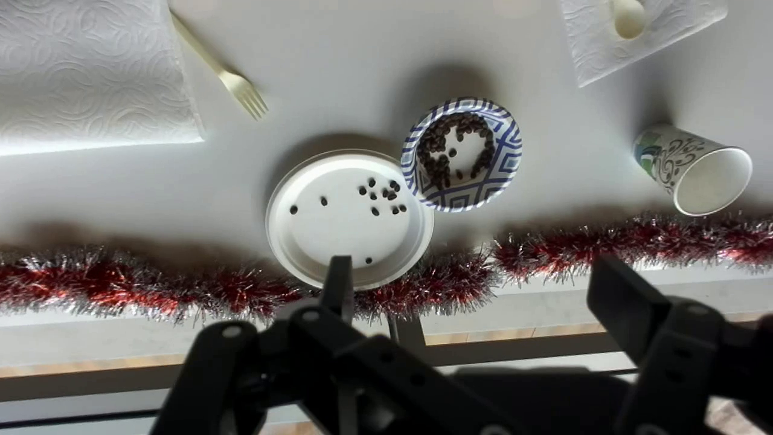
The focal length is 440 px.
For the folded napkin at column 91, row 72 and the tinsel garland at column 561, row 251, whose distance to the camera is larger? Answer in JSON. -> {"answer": "tinsel garland"}
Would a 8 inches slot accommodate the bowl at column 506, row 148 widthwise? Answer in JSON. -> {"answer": true}
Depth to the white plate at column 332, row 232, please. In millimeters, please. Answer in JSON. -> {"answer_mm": 616}
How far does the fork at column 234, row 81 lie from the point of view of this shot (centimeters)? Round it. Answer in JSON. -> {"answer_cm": 49}
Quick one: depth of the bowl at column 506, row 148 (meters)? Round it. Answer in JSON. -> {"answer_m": 0.55}
